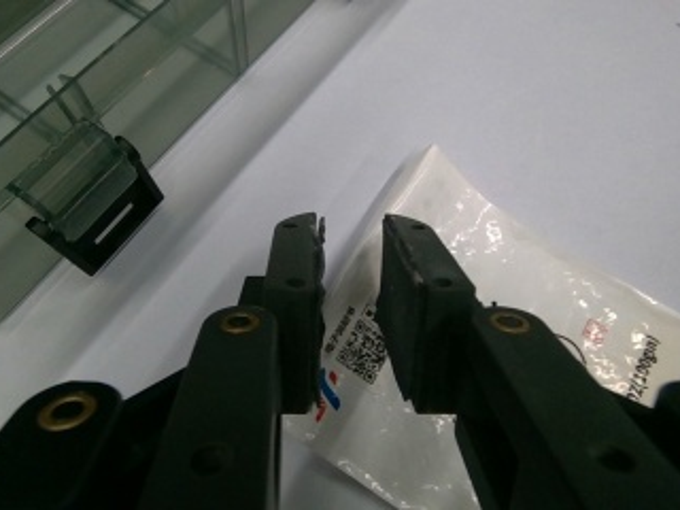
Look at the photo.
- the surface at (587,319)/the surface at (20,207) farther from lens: surface at (587,319)
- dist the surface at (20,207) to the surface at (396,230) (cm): 7.2
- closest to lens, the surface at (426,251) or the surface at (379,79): surface at (426,251)
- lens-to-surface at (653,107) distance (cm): 15.1
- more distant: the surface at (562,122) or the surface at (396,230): surface at (562,122)
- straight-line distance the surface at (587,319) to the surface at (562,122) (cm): 6.3
